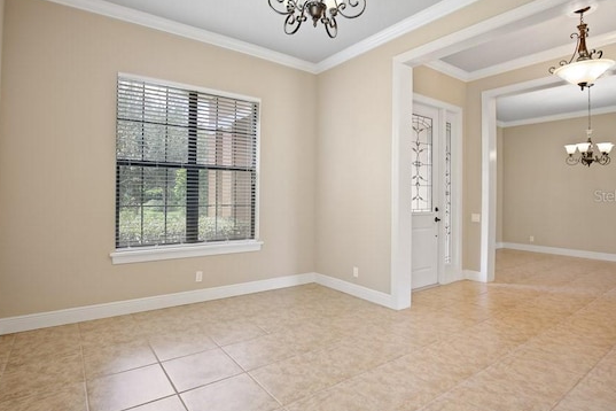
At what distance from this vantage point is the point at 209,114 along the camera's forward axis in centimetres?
386

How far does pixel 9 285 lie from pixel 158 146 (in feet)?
5.84

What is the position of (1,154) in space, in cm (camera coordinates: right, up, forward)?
(-260, 43, 274)

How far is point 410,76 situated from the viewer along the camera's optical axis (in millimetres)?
3751

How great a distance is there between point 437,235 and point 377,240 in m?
1.35

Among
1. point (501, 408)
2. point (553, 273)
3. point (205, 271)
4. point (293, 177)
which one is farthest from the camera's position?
point (553, 273)

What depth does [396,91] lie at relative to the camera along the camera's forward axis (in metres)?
3.72

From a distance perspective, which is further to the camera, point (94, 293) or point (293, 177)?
point (293, 177)

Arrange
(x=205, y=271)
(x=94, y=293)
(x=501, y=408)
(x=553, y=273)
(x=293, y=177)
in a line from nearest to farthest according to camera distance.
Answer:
1. (x=501, y=408)
2. (x=94, y=293)
3. (x=205, y=271)
4. (x=293, y=177)
5. (x=553, y=273)

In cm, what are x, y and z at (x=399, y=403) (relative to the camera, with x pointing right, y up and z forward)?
(54, -118, 207)

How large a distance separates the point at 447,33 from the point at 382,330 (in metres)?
2.85

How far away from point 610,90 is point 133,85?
7.41 metres

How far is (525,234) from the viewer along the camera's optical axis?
8286 millimetres

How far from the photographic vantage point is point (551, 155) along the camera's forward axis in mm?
7829

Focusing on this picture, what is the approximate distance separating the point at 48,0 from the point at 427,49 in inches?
141

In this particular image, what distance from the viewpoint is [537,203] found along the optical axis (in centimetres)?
807

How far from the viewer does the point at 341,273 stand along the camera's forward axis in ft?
14.7

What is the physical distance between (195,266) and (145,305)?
0.64m

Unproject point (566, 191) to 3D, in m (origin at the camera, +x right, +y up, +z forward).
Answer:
(5.64, 0.33, 7.62)

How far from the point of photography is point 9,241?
2.79 meters

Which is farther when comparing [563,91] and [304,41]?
[563,91]

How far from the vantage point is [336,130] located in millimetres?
4511

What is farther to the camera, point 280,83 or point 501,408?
point 280,83
